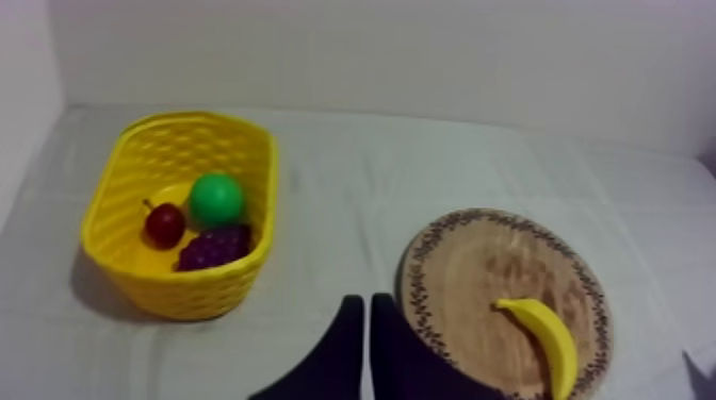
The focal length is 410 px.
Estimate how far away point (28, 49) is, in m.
0.470
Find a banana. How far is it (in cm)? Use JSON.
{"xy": [542, 334], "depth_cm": 47.0}
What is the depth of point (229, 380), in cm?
39.1
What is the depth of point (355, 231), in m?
0.564
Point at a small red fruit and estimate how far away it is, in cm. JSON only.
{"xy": [163, 223], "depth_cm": 45.5}
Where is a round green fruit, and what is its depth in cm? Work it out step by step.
Position in the image: (217, 199)
Edges: (217, 172), (217, 226)
Size in pixels = 226 − 172 = 54 px
True size ≈ 6.7 cm
Depth = focal length × true size ÷ size in pixels = 410 × 6.7 ÷ 54 = 50.9 cm
